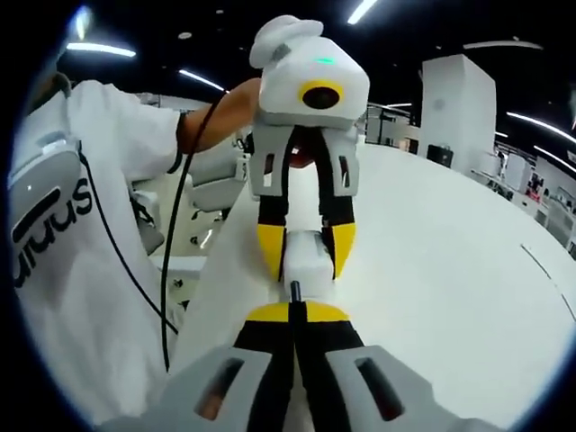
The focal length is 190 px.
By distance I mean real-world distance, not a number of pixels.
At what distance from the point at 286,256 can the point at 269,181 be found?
62mm

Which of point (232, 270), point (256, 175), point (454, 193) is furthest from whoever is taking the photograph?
point (454, 193)

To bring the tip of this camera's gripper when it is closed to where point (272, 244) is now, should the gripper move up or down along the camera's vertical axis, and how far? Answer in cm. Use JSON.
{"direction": "up", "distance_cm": 3.6}

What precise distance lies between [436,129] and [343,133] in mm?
3366

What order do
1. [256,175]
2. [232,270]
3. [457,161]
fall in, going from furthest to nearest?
[457,161], [232,270], [256,175]

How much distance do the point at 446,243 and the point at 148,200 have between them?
1261mm

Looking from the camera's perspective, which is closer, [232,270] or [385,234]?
[232,270]

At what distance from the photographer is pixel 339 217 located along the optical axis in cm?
15.7

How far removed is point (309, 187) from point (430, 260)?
0.274 m

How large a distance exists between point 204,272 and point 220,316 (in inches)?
2.27

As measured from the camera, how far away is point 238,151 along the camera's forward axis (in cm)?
158.9

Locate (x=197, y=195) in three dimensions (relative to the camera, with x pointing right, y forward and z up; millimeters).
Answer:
(-700, 1188, 171)

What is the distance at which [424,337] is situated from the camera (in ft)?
0.341

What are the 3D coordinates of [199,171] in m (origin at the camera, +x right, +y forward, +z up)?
(-0.742, 1.262, 0.367)

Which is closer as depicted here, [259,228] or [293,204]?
[259,228]

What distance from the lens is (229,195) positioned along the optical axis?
1332mm

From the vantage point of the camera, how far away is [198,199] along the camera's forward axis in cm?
118.0

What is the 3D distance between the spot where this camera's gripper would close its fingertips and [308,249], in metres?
0.041

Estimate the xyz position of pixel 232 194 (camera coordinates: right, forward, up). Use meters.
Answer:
(-0.487, 1.352, 0.189)

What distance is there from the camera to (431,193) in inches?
17.03

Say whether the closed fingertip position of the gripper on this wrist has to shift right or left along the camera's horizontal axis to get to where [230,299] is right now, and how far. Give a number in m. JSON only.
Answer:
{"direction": "left", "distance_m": 0.068}

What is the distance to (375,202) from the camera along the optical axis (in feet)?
1.102

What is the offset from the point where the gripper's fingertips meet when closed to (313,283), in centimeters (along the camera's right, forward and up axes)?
(0.1, 1.6, 0.5)

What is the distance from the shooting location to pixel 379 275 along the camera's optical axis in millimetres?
172

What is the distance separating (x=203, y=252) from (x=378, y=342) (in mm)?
1443

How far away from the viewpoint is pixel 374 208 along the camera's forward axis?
31.4 cm

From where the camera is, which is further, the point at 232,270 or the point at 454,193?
the point at 454,193
